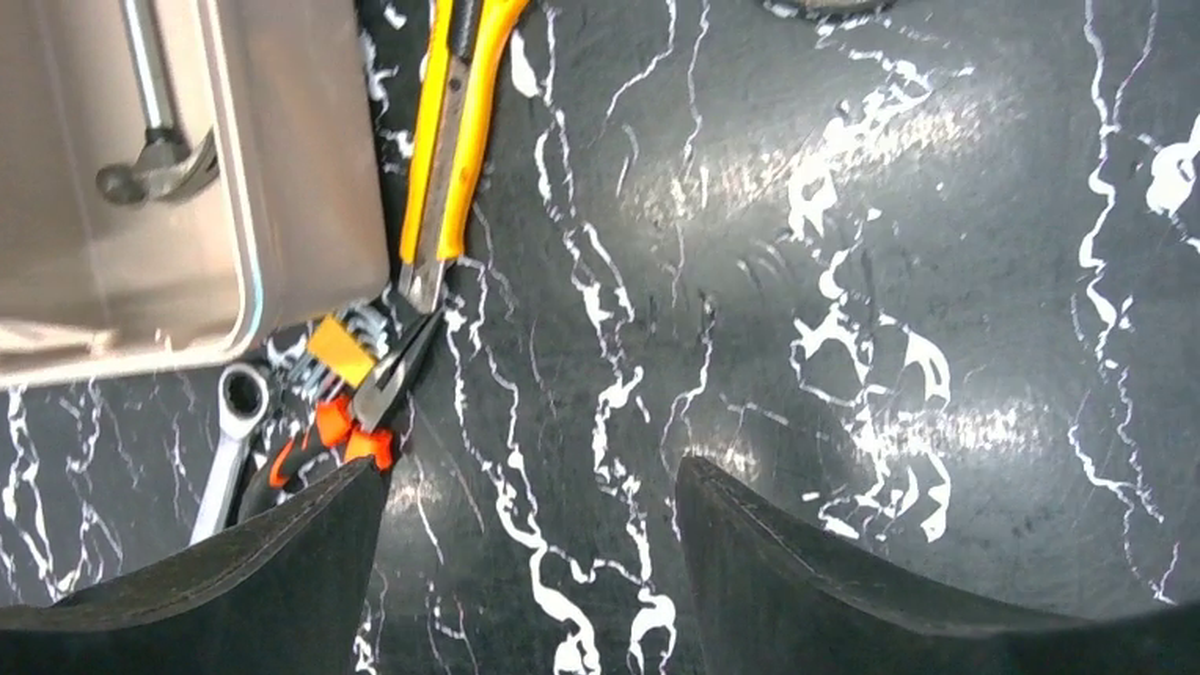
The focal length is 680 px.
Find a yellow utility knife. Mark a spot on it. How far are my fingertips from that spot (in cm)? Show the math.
Where the fingertips would meet: at (499, 464), depth ≈ 14.9 cm
Yellow utility knife: at (434, 228), depth ≈ 29.0 cm
Forward = object depth - fingertip depth = 29.0 - 14.9 = 14.1 cm
Right of the fingertips ≈ -3.5 cm
Down from the fingertips ≈ -8.4 cm
Distance = √(forward² + right² + down²) = √(14.1² + (-3.5)² + (-8.4)²) = 16.8 cm
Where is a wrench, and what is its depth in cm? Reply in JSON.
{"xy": [244, 385], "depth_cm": 35.3}
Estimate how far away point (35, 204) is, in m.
0.342
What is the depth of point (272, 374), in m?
0.346
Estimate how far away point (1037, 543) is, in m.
0.244
